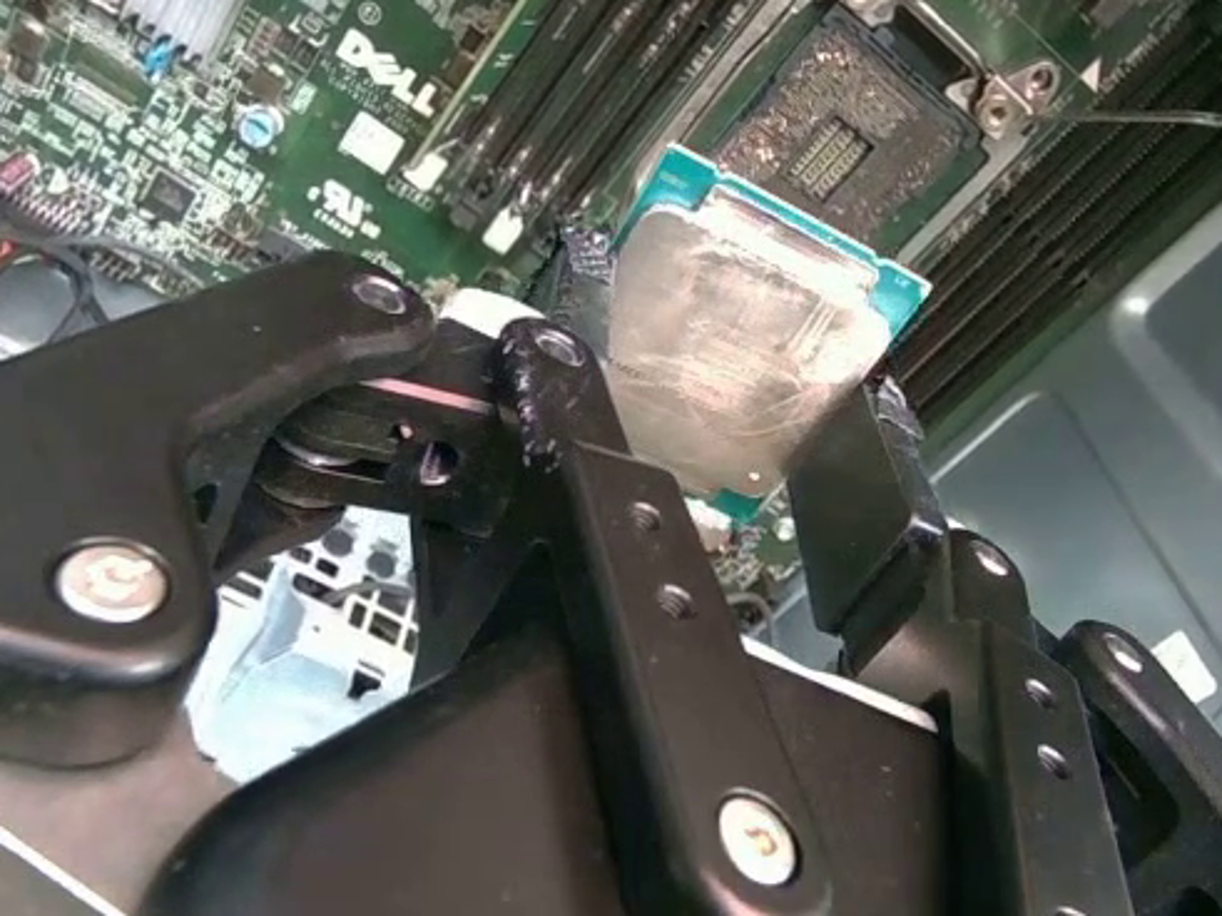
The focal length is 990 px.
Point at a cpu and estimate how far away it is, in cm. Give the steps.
Location: (745, 337)
Endpoints: (613, 277), (836, 399)
Span in the image = sqrt((836 - 613)^2 + (399 - 277)^2) = 254 px
Physical span ≈ 3.9 cm
Distance from the camera = focal length * physical span / span in the image = 990 * 3.9 / 254 = 15.2 cm
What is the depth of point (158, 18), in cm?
22.7
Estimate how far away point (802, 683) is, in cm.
8.9
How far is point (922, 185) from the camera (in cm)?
25.5
